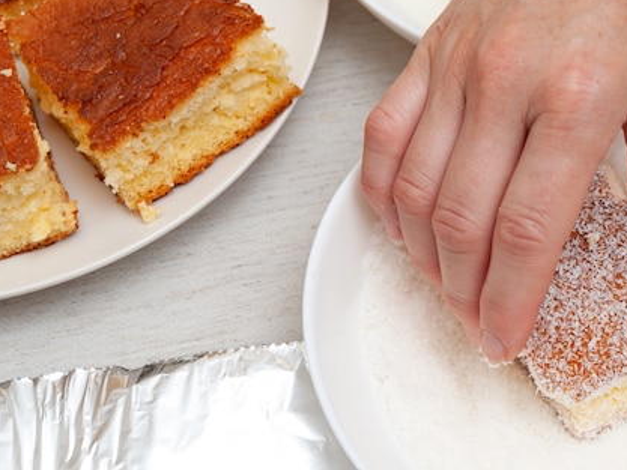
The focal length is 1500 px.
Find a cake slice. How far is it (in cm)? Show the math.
Position in the image: (615, 317)
Edge pixels: (600, 431), (612, 173)
Size in the image = √((612 - 600)² + (431 - 173)²) = 258 px
Physical size ≈ 9.0 cm
Depth = focal length × physical size / size in the image = 1500 × 9.0 / 258 = 52.3 cm
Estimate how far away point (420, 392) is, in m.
0.53
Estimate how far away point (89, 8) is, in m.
0.59
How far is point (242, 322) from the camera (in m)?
0.58
